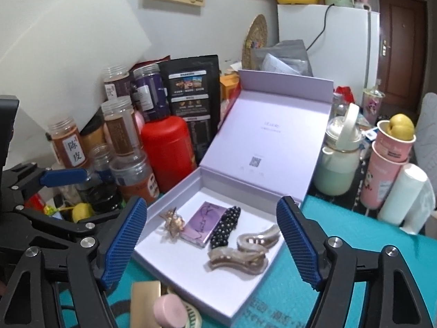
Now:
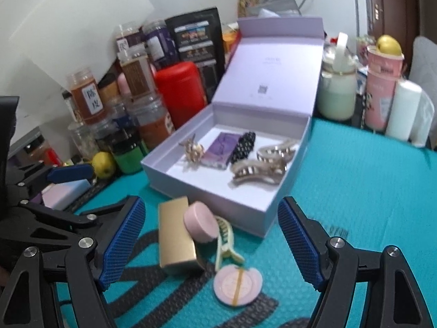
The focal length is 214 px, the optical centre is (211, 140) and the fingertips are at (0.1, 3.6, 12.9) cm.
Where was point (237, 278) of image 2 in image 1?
out of view
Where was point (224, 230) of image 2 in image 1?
[193, 318]
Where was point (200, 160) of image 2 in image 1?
[179, 234]
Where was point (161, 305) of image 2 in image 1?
out of view
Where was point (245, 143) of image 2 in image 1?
[227, 223]
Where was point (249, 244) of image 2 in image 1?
out of view
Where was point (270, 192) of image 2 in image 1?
[245, 282]
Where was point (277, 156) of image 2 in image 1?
[257, 247]
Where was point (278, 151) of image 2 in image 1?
[260, 240]
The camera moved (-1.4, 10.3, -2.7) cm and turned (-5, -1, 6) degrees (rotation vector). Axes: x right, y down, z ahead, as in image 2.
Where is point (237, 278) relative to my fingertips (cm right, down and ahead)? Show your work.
Match in image 1: out of view, so can't triangulate
Estimated depth ≈ 20.3 cm
Right of the camera ≈ 2.9 cm
Down from the camera ≈ 15.5 cm
From the fingertips = (right, down, depth) - fingertips = (2.9, 15.5, 20.3) - (0.1, 3.6, 12.9) = (2.8, 11.9, 7.4) cm
Between the fingers? no
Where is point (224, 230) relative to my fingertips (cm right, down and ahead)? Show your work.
Match in image 1: (193, 318)
Lens distortion: too large to triangulate
Estimated depth ≈ 25.6 cm
Right of the camera ≈ 1.7 cm
Down from the camera ≈ 11.5 cm
From the fingertips = (right, down, depth) - fingertips = (1.7, 11.5, 25.6) - (0.1, 3.6, 12.9) = (1.6, 7.9, 12.7) cm
Between the fingers? no
